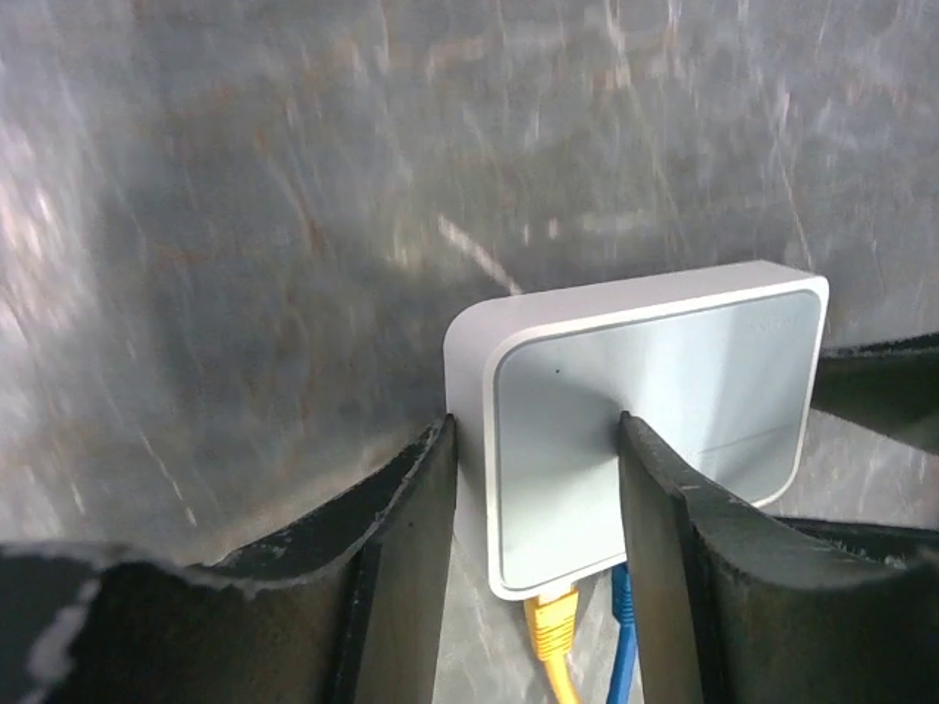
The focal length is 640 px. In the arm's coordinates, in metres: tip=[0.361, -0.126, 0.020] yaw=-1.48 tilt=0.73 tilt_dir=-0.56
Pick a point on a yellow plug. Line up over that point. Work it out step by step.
Yellow plug: at (547, 612)
Spot straight below the gripper: (538, 432)
Error right in the image ≈ 0.004 m
Error up in the image ≈ -0.056 m
Image right, in the arm's axes = (cos(yaw), sin(yaw)) = (cos(-1.48), sin(-1.48)) = (0.091, -0.996)
Image up, in the arm's axes = (-sin(yaw), cos(yaw)) = (0.996, 0.091)
Move = error right × image right + error up × image up = 0.004 × (0.091, -0.996) + (-0.056) × (0.996, 0.091) = (-0.055, -0.009) m
New position = tip + move = (0.361, -0.126) + (-0.055, -0.009) = (0.306, -0.135) m
Distance to move = √((-0.055)² + (-0.009)²) = 0.056 m
Lined up before moving (within 0.02 m)? 0.056 ≥ 0.02, so no
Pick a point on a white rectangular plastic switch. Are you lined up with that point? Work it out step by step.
White rectangular plastic switch: at (681, 348)
Spot straight below the gripper: (538, 432)
Error right in the image ≈ 0.032 m
Error up in the image ≈ 0.019 m
Image right, in the arm's axes = (cos(yaw), sin(yaw)) = (cos(-1.48), sin(-1.48)) = (0.091, -0.996)
Image up, in the arm's axes = (-sin(yaw), cos(yaw)) = (0.996, 0.091)
Move = error right × image right + error up × image up = 0.032 × (0.091, -0.996) + 0.019 × (0.996, 0.091) = (0.022, -0.030) m
New position = tip + move = (0.361, -0.126) + (0.022, -0.030) = (0.383, -0.156) m
Distance to move = √(0.022² + (-0.030)²) = 0.037 m
Lined up (within 0.02 m)? 0.037 ≥ 0.02, so no
